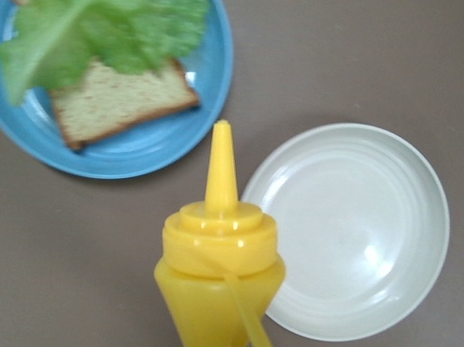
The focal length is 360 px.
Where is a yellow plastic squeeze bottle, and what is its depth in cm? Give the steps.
Location: (217, 273)
Opposite edges: (170, 312), (283, 279)
Apparent size = √((283 − 170)² + (312 − 279)²) = 118 px
Actual size ≈ 3.9 cm
Distance from the camera = focal length × actual size / apparent size = 360 × 3.9 / 118 = 11.9 cm
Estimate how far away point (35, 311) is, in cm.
32.9
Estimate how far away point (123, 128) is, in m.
0.296
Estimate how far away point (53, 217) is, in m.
0.320
